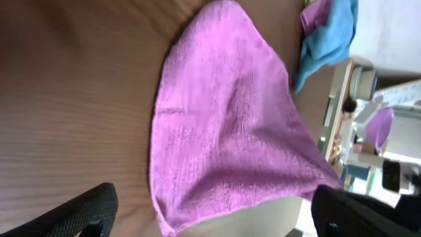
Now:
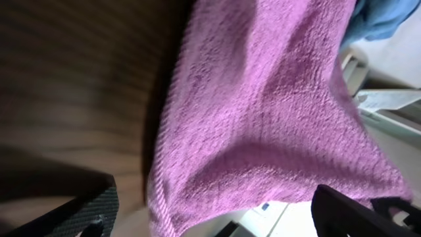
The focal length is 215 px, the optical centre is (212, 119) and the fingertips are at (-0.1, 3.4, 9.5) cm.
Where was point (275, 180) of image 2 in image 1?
[230, 189]
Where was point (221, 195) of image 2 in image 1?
[199, 204]
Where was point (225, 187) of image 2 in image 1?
[200, 198]
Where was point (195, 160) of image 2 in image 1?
[182, 186]
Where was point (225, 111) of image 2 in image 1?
[194, 157]
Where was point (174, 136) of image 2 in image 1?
[162, 175]
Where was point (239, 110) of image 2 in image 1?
[204, 154]
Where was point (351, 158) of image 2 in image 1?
[284, 168]
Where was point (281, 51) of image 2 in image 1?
[223, 115]
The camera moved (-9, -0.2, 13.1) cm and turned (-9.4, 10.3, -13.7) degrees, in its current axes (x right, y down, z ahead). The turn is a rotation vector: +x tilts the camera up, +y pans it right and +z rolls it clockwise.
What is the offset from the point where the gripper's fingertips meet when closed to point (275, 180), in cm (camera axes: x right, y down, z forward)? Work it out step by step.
In image 1: (230, 189)
Lens distortion: small
With the camera's turn undone = (230, 189) rotated by (9.4, -10.3, 13.7) degrees = (179, 150)
Shift in x = 179 - 275 = -96 px
Pixels from centre = 179 - 212 = -33 px
Depth = (focal length · move right - pixels from centre · move ahead) / shift = (215 · (-9) - (-33) · 13.1) / (-96) = (-1935 - (-432.3)) / (-96) = -1502.7 / (-96) = 15.7 cm
Right of the camera = (x - centre x) · depth / focal length = (275 - 212) · 15.7 / 215 = 4.6 cm
Down from the camera = (y - centre y) · depth / focal length = (180 - 119) · 15.7 / 215 = 4.5 cm
From the fingertips = (right, down, depth) - fingertips = (4.6, 4.5, 15.7) - (-0.1, 3.4, 9.5) = (4.7, 1.1, 6.2) cm
Between the fingers? no
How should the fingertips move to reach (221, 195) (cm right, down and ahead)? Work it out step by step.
In image 1: (199, 204)
Lens distortion: small
With the camera's turn undone = (199, 204) rotated by (9.4, -10.3, 13.7) degrees = (146, 158)
Shift in x = 146 - 221 = -75 px
Pixels from centre = 146 - 212 = -66 px
Depth = (focal length · move right - pixels from centre · move ahead) / shift = (215 · (-9) - (-66) · 13.1) / (-75) = (-1935 - (-864.6)) / (-75) = -1070.4 / (-75) = 14.3 cm
Right of the camera = (x - centre x) · depth / focal length = (221 - 212) · 14.3 / 215 = 0.6 cm
Down from the camera = (y - centre y) · depth / focal length = (195 - 119) · 14.3 / 215 = 5.1 cm
From the fingertips = (right, down, depth) - fingertips = (0.6, 5.1, 14.3) - (-0.1, 3.4, 9.5) = (0.7, 1.7, 4.8) cm
Between the fingers? no
